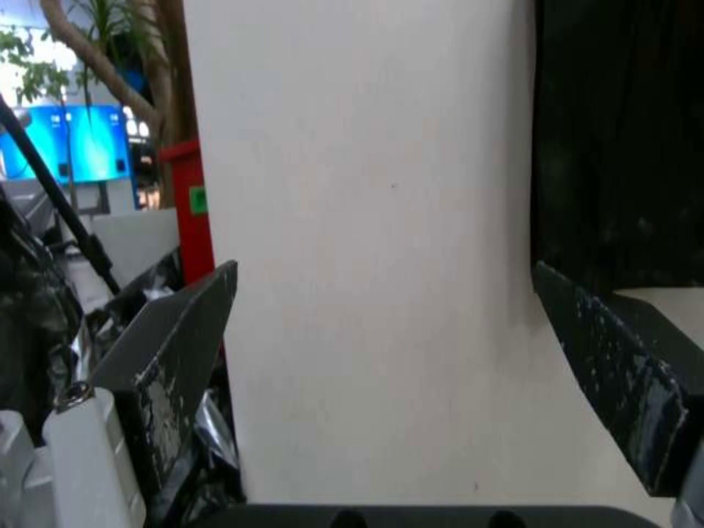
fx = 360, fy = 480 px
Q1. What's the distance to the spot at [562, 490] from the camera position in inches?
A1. 18.7 inches

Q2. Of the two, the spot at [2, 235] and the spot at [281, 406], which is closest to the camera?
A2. the spot at [2, 235]

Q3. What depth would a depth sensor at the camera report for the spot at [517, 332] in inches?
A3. 18.0 inches

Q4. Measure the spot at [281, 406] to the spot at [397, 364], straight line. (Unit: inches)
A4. 7.5 inches

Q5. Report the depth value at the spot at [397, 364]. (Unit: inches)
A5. 19.7 inches

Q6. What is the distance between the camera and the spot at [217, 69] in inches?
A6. 19.4 inches

